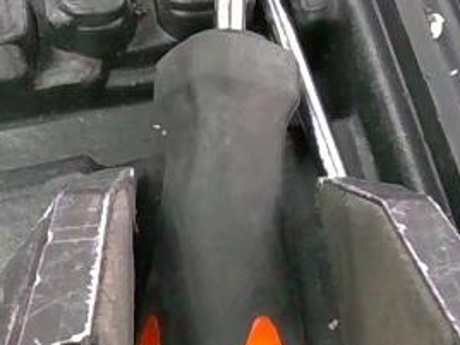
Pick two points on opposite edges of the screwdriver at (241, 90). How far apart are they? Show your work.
Physical size ≈ 2.0 cm
Edge pixels: (156, 92), (298, 89)
Size in pixels = √((298 - 156)² + (92 - 89)²) = 142 px
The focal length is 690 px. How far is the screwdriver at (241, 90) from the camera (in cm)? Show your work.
Depth = focal length · physical size / size in pixels = 690 · 2.0 / 142 = 9.7 cm
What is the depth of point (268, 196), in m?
0.091
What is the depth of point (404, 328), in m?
0.069
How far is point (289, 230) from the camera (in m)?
0.093
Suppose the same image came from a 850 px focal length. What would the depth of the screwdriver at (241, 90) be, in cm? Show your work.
Depth = focal length · physical size / size in pixels = 850 · 2.0 / 142 = 12.0 cm
